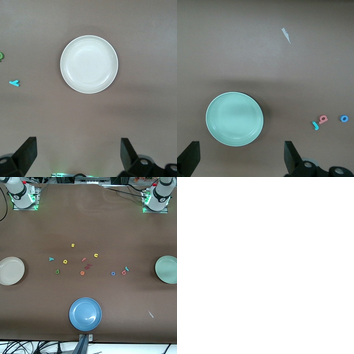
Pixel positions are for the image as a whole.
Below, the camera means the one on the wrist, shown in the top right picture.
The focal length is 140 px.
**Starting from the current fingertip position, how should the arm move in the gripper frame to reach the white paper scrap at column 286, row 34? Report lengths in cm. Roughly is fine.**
Approximately 12 cm right, 21 cm up and 31 cm forward.

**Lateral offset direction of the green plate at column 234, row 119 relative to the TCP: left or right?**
Left, no doubt.

